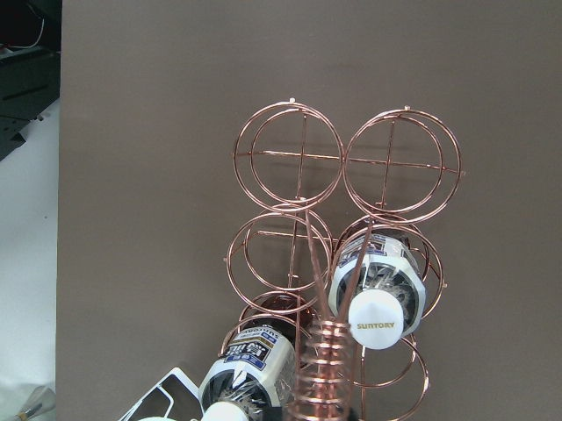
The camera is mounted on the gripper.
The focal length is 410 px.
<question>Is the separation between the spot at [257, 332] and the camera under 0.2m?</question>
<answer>no</answer>
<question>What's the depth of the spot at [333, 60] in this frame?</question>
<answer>roughly 0.435m</answer>
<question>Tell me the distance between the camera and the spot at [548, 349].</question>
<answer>roughly 0.437m</answer>
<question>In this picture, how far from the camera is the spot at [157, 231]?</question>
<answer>roughly 0.472m</answer>
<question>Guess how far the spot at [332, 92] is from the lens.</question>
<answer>roughly 0.438m</answer>
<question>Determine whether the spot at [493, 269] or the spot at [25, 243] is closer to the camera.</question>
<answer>the spot at [493, 269]</answer>
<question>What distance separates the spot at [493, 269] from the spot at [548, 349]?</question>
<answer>roughly 0.105m</answer>
